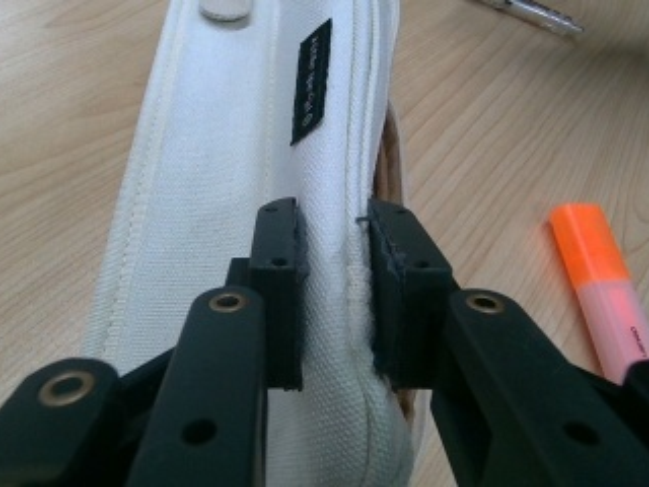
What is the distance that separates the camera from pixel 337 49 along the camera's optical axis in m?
0.138

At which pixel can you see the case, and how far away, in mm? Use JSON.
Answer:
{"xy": [209, 175], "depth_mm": 180}

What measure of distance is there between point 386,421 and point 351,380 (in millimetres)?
10

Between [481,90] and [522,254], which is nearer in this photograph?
[522,254]

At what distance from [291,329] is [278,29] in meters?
0.167

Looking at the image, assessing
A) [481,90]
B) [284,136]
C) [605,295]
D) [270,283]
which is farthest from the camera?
[481,90]

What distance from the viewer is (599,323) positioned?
0.639 feet

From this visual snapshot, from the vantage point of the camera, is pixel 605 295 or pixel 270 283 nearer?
pixel 270 283

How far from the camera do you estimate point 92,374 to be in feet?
0.198

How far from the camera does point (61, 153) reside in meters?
0.181

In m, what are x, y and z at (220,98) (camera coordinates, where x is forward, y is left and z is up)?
(0.196, 0.047, 0.065)

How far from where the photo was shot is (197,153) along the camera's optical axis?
18.4 cm

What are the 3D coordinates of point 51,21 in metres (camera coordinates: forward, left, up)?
(0.210, 0.135, 0.110)

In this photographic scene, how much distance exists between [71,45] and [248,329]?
20.8cm

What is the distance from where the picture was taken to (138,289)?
0.521 ft

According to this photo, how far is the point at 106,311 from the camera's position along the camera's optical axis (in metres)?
0.154

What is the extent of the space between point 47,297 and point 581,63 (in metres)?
0.335

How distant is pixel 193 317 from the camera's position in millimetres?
72
